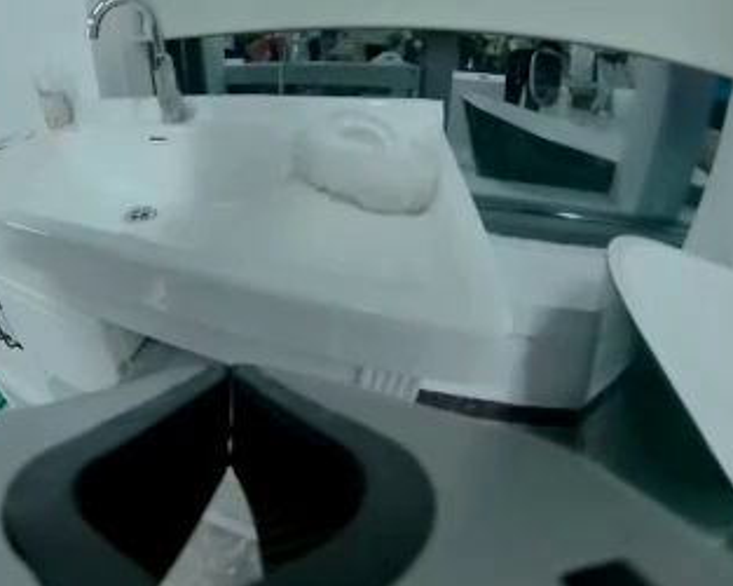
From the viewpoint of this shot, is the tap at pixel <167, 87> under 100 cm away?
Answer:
Yes.
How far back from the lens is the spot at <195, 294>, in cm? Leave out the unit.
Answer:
23.2
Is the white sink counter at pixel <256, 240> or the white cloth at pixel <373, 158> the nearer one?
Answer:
white sink counter
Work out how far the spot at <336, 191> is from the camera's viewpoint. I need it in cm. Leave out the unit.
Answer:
36.5
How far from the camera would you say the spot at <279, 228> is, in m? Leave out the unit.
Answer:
0.313
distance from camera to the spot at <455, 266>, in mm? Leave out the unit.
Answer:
271
